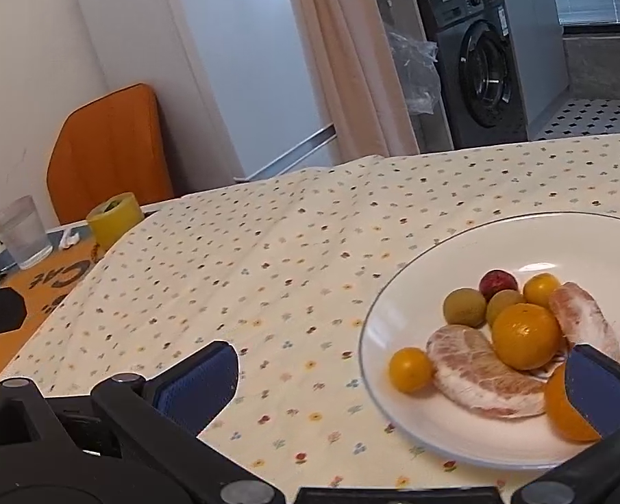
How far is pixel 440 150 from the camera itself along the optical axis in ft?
5.650

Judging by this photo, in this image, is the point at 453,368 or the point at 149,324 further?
the point at 149,324

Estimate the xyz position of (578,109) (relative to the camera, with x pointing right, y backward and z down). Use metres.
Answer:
(1.367, -2.297, -0.736)

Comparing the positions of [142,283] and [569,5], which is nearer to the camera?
[142,283]

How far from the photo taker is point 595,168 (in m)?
0.435

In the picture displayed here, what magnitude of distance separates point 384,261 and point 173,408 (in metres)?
0.338

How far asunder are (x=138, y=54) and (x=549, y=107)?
1.997 meters

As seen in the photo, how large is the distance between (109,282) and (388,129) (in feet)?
3.407

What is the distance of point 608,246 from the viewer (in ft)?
0.967

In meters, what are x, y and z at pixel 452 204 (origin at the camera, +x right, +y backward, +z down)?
(0.135, -0.471, -0.045)

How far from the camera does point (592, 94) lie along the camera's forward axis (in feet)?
7.842

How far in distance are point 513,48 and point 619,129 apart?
2.096 ft

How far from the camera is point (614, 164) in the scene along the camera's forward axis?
428 millimetres

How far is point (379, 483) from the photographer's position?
0.246 metres

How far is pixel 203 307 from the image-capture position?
461 mm

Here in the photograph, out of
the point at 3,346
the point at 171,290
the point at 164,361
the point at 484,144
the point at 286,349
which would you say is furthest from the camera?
the point at 484,144

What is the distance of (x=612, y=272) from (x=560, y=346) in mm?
75

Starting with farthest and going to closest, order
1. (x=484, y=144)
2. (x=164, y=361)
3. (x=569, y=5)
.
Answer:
(x=569, y=5) → (x=484, y=144) → (x=164, y=361)

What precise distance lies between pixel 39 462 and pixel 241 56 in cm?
118.3

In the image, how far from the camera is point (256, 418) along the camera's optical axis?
32.1 cm

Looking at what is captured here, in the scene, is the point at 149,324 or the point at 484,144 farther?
the point at 484,144

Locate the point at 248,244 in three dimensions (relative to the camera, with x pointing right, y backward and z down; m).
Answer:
(-0.066, -0.545, -0.007)

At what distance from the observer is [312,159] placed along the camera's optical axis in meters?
1.333
